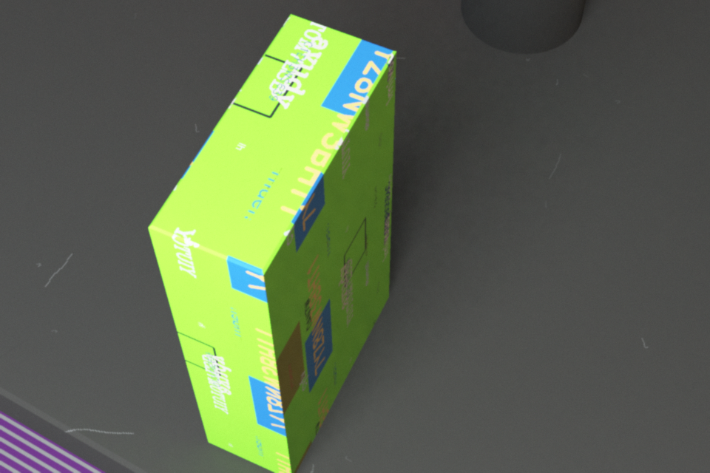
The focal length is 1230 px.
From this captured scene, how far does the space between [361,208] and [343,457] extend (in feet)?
0.378

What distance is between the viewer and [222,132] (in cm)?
36.8

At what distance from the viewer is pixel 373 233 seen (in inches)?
17.64

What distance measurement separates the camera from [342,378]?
49.2 centimetres

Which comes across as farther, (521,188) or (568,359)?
(521,188)

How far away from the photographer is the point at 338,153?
1.205 feet

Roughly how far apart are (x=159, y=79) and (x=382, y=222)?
0.583 feet

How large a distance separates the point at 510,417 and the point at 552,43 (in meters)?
0.193

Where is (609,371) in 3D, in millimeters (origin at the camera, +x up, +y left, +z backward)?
(-55, -103, -500)

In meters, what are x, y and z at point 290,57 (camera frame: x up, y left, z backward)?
(0.056, 0.020, -0.384)

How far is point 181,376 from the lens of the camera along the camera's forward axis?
1.643 ft

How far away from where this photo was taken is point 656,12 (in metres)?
0.603

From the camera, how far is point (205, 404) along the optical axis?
0.451 metres

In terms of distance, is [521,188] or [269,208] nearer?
[269,208]

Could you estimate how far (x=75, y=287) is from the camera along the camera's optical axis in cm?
52.3

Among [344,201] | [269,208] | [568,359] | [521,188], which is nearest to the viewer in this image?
[269,208]

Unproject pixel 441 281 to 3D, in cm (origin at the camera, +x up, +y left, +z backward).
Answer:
(-1.9, -3.7, -52.4)

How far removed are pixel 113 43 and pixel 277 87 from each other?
242mm

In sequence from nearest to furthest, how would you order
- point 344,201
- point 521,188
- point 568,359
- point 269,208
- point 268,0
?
point 269,208 < point 344,201 < point 568,359 < point 521,188 < point 268,0

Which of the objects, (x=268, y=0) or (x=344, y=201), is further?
(x=268, y=0)

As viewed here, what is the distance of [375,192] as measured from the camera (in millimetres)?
428

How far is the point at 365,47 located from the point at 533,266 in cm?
17.5

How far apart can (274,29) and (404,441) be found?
0.731ft
